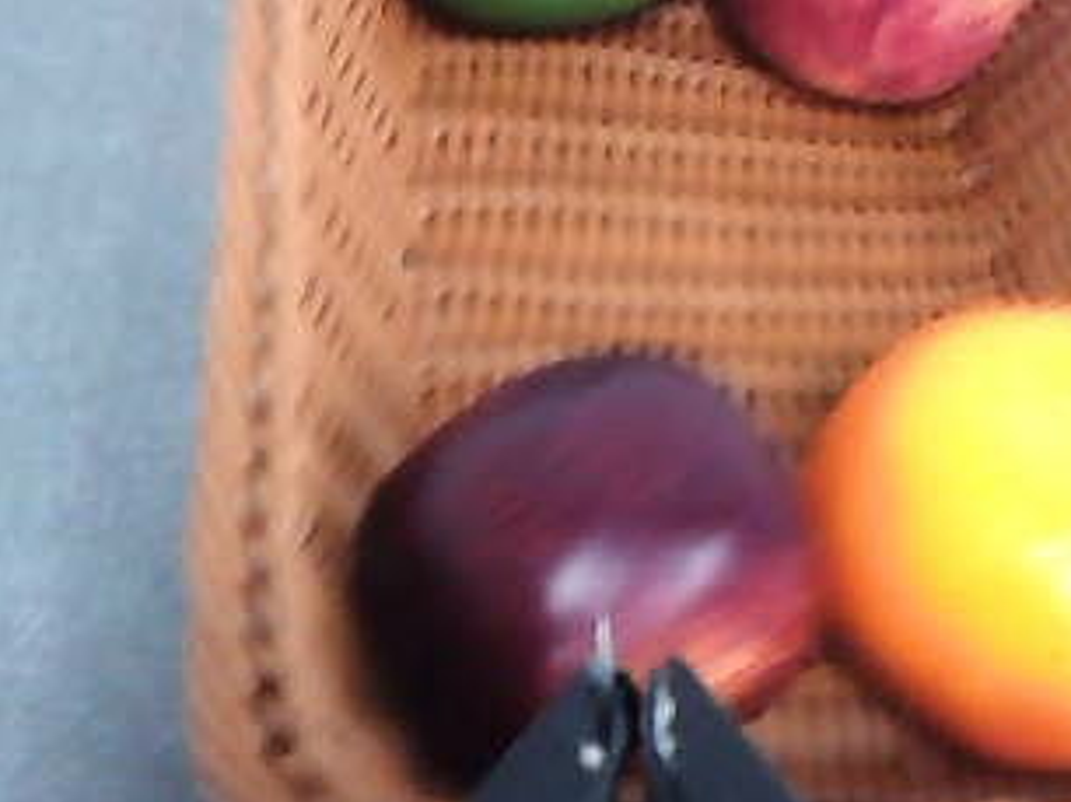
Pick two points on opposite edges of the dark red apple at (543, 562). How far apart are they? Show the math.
Real span ~ 6.5 cm
Edges: (357, 607), (800, 501)
Span in the image = sqrt((800 - 357)**2 + (607 - 501)**2) = 456 px
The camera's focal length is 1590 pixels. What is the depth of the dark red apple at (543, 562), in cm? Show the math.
Depth = focal length * real span / span in the image = 1590 * 6.5 / 456 = 22.7 cm
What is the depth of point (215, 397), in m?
0.222
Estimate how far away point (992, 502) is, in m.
0.236
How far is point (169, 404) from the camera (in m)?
0.295
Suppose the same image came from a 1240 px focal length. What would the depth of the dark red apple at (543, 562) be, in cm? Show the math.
Depth = focal length * real span / span in the image = 1240 * 6.5 / 456 = 17.7 cm
